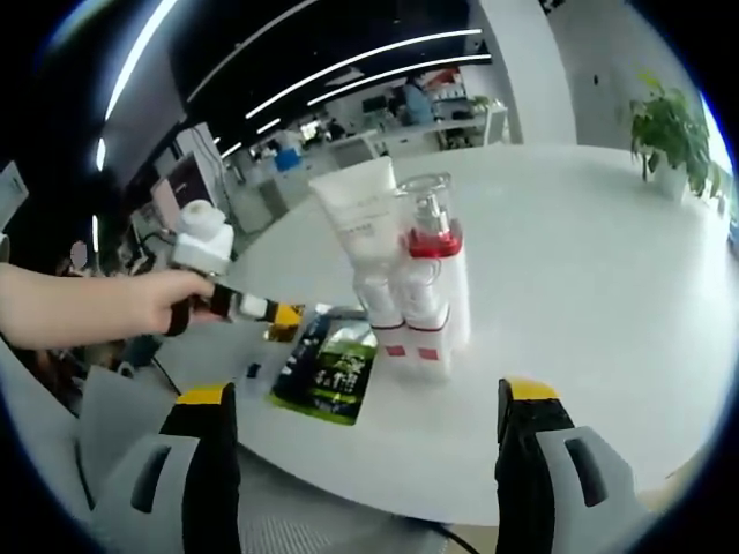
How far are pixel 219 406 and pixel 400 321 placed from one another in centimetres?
12.9

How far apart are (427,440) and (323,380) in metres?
0.13

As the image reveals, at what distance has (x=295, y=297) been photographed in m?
0.41

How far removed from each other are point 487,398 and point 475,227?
30.0cm

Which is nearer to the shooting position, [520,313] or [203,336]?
[520,313]

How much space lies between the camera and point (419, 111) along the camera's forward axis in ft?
10.60

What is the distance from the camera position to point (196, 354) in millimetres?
368

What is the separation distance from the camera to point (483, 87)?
3151mm

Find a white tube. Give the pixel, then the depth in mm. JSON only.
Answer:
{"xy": [364, 225], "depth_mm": 175}

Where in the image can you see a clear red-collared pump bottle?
[430,247]

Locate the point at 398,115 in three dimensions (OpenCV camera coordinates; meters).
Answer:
(0.527, -2.600, 3.295)

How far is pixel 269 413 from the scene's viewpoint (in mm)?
231

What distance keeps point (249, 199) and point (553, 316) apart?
3.82 meters

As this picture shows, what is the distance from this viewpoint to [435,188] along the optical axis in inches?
5.55

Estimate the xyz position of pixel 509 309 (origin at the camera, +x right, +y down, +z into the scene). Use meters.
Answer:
(0.160, 0.036, 0.238)

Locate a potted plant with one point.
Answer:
[670,139]

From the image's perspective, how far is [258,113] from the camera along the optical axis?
11.659 feet

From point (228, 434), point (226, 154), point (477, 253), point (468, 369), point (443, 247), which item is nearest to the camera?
point (228, 434)

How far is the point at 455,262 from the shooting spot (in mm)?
159

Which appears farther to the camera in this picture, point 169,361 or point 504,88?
point 504,88
